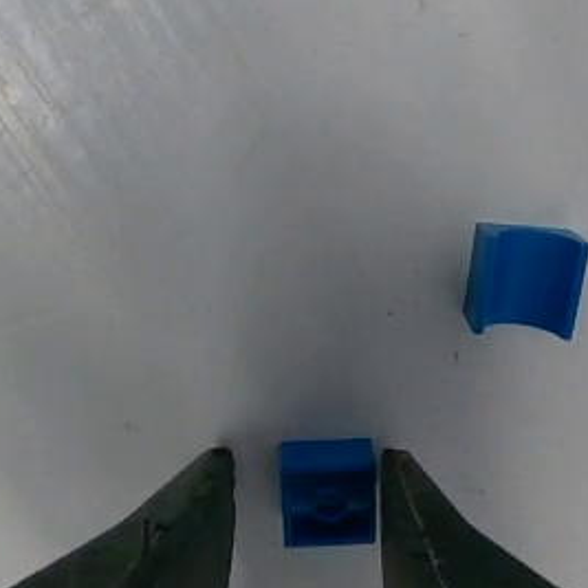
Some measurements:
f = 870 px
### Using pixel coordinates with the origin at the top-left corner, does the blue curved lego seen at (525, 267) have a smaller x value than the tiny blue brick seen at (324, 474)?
no

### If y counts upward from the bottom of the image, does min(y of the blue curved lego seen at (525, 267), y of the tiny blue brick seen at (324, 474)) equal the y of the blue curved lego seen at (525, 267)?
no

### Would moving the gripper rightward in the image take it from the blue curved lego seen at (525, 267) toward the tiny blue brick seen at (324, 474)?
no

